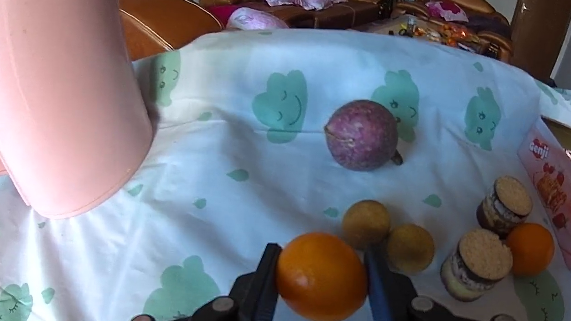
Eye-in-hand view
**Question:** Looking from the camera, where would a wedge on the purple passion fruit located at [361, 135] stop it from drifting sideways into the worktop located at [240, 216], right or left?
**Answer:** Left.

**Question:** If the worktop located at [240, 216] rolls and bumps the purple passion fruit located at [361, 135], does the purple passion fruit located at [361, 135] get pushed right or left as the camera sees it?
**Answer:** Right.

